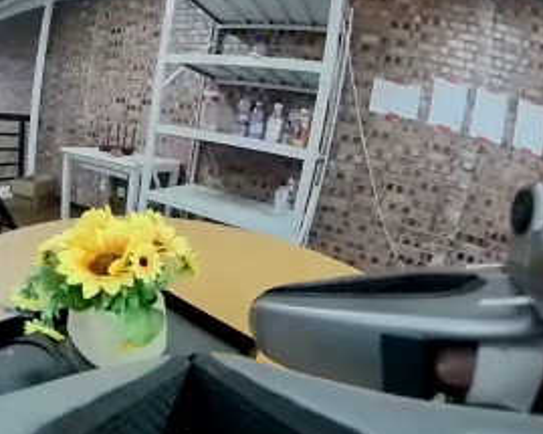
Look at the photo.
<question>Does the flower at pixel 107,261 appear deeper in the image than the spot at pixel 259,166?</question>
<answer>No</answer>
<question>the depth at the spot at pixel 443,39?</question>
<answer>Maybe 1.75m.</answer>
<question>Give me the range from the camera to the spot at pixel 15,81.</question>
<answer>That's 2.76m.</answer>
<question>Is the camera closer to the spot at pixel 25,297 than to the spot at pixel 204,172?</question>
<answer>Yes</answer>
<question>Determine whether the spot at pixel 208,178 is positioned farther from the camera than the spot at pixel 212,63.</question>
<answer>Yes</answer>
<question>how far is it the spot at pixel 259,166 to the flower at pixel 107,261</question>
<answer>Approximately 2.00m.</answer>
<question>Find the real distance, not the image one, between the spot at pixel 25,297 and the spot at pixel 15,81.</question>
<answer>Around 4.27m, point to point.</answer>
